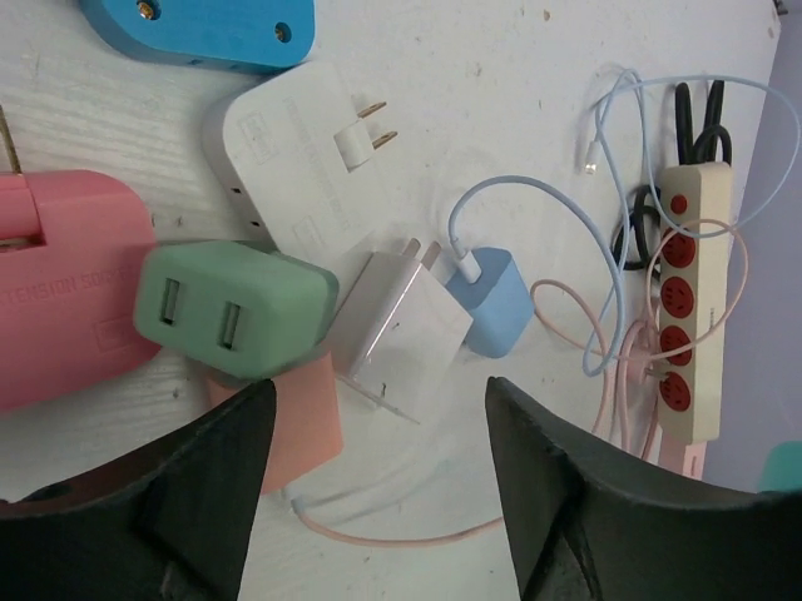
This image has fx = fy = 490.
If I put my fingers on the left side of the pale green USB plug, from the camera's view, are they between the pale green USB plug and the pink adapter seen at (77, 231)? yes
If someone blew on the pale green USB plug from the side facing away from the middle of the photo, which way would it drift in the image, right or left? right
